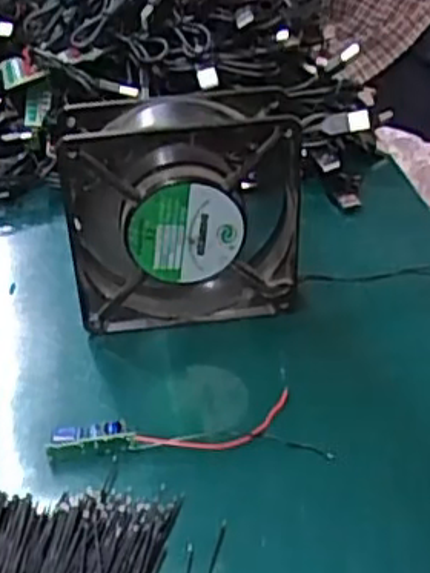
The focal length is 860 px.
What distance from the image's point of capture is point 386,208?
579 millimetres

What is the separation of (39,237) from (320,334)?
198 mm

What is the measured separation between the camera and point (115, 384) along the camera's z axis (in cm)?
49.8

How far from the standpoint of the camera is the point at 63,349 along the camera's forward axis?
18.28 inches

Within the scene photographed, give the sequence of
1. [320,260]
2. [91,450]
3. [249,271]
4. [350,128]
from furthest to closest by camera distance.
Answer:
[350,128] > [320,260] > [249,271] > [91,450]

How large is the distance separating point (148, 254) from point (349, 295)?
11.8cm

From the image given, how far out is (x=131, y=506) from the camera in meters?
0.371

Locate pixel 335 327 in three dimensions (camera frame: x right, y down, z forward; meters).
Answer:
(0.066, 0.023, 0.473)

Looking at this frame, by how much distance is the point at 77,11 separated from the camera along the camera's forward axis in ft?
2.094

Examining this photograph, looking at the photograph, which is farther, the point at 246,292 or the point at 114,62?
the point at 114,62

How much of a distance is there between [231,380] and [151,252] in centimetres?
10.2

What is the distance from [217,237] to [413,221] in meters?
0.174

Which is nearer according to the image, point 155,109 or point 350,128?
point 155,109

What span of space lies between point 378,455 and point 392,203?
0.766 feet

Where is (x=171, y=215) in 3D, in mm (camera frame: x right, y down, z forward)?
(-22, -36, 439)

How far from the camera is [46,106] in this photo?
0.624 meters

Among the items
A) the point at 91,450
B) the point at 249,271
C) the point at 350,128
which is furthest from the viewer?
the point at 350,128

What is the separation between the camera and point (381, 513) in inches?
14.67

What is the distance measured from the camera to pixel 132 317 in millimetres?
475

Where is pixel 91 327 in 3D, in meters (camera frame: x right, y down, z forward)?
(-0.068, 0.023, 0.472)

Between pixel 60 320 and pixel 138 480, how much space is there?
12.7cm

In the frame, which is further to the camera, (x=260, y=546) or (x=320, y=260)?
(x=320, y=260)

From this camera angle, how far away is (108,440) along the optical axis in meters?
0.402
